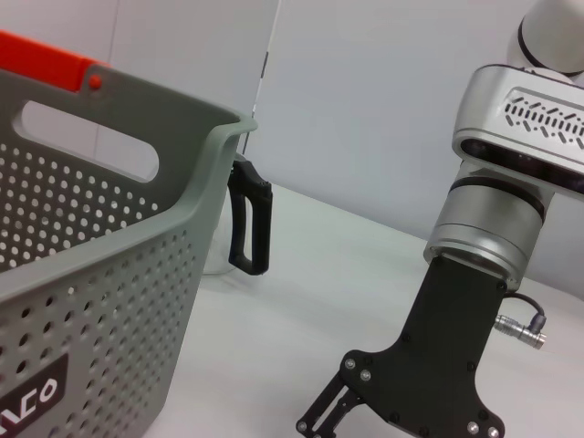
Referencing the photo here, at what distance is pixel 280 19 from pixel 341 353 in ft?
1.96

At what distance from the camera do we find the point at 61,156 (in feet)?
1.22

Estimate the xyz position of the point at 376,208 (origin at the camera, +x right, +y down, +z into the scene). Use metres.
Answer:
(0.149, -0.023, 0.915)

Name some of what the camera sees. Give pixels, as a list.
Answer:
- black handle (249, 219)

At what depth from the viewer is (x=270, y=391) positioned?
1.341 feet

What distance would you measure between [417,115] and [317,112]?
0.523 feet

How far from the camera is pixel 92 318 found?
214mm

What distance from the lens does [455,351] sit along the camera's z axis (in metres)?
0.31

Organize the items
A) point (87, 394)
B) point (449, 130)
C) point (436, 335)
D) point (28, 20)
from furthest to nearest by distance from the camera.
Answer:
point (449, 130)
point (28, 20)
point (436, 335)
point (87, 394)

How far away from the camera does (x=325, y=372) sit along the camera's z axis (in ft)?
1.48

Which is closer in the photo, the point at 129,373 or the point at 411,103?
the point at 129,373

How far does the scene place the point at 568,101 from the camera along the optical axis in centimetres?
27.4

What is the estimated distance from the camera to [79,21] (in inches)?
20.87

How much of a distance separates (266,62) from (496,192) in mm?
656

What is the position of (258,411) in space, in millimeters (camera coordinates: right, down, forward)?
(-19, 131, 384)

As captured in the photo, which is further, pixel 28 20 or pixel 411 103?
pixel 411 103

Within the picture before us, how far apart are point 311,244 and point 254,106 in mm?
320

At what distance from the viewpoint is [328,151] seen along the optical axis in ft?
3.01
